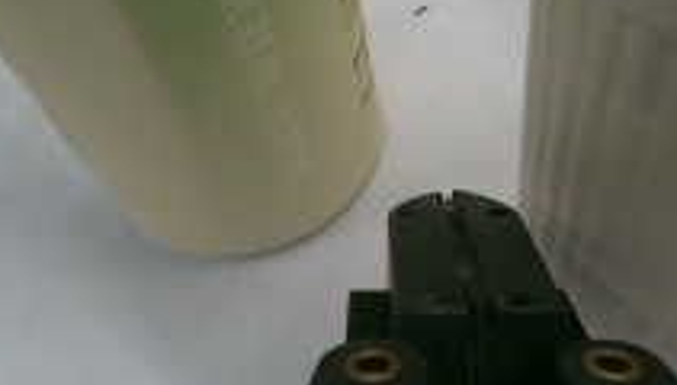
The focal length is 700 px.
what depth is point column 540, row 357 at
About 77 millimetres.
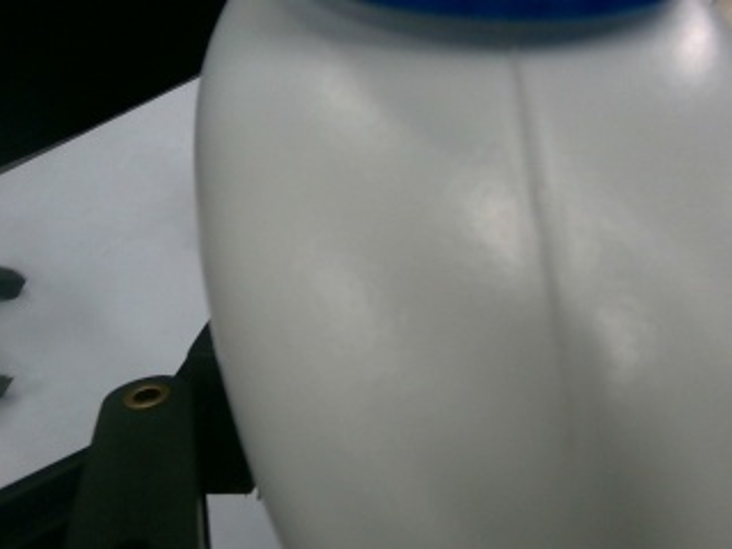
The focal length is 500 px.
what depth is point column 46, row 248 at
About 396 millimetres.
